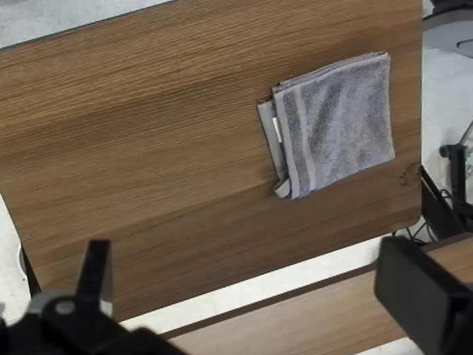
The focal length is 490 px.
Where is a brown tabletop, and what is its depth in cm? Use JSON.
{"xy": [130, 139], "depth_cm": 69.4}
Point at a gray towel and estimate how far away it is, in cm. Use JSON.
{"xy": [342, 126], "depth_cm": 76.0}
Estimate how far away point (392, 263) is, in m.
0.152
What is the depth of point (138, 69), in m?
0.655
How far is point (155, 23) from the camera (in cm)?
63.6
